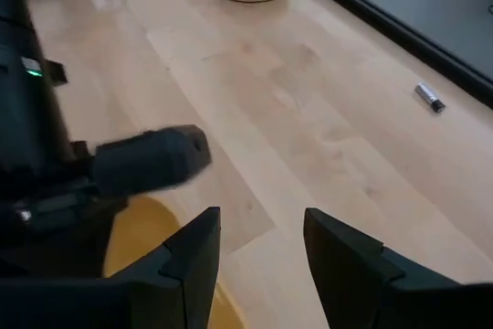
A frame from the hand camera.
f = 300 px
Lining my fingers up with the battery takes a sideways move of 214 mm right.
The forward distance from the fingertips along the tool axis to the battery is 267 mm.
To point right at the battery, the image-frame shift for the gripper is up.
